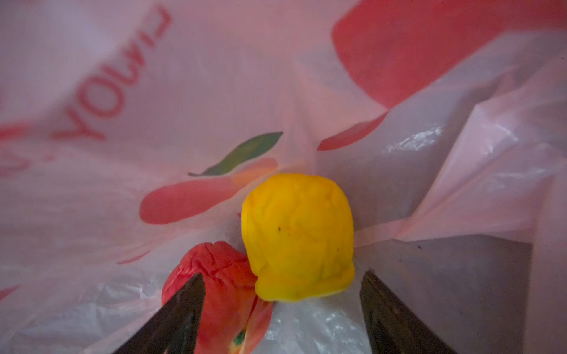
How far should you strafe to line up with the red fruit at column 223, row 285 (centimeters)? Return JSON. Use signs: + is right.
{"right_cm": -3.0}

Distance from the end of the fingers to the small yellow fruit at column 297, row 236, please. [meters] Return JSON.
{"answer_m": 0.023}

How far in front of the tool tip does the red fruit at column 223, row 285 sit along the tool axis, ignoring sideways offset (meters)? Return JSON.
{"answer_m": 0.012}

